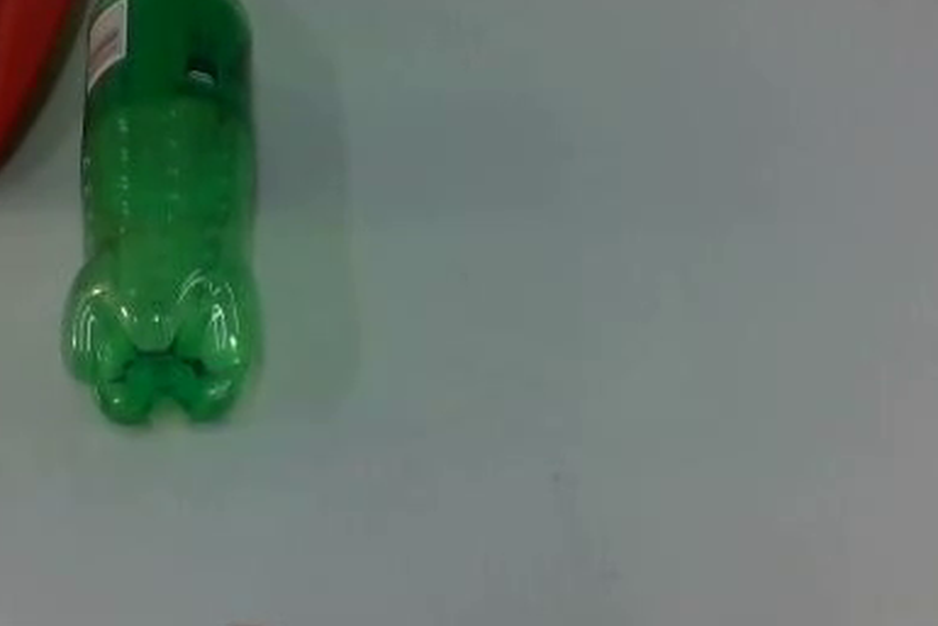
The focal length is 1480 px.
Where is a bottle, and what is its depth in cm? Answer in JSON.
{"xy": [162, 325], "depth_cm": 44.8}
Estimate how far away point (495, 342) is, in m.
0.498
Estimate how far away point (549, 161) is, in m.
0.552
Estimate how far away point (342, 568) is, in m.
0.445
